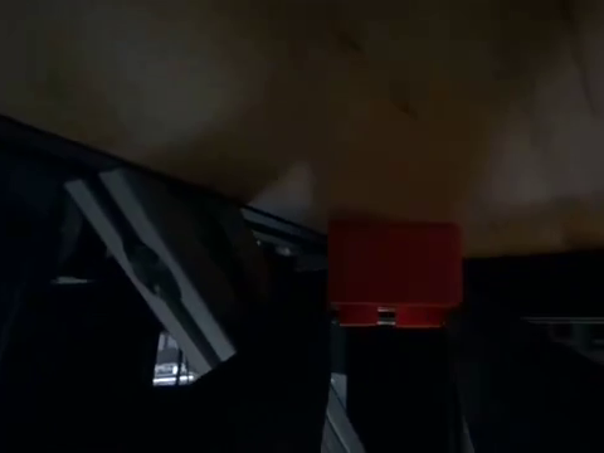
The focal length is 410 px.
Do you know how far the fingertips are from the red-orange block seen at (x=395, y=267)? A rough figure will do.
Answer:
2 centimetres
